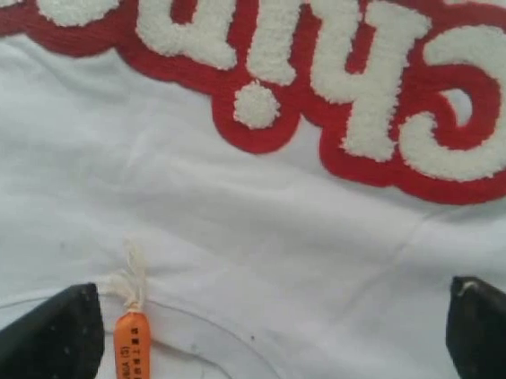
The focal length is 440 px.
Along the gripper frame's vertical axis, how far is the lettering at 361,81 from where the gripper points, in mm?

51 up

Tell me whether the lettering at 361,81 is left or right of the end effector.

right

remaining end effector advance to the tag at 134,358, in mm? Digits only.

47

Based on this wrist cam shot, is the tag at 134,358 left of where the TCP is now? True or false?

True.

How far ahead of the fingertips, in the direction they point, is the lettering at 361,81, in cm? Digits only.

9.3

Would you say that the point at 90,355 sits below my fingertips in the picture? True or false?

True.

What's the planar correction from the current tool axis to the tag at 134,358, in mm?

57 left, 56 down

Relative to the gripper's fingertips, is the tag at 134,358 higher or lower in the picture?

Lower.

